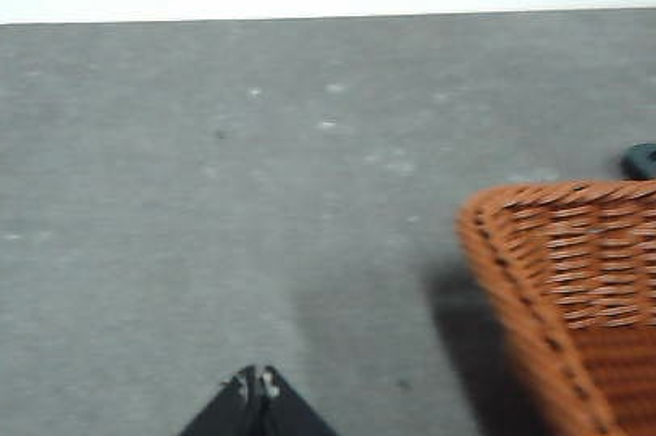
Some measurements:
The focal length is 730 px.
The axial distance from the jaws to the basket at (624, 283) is 6.8 inches.
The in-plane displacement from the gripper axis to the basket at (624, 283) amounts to 6.1 inches to the right and 2.1 inches down.
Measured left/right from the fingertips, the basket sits 6.1 inches to the right.
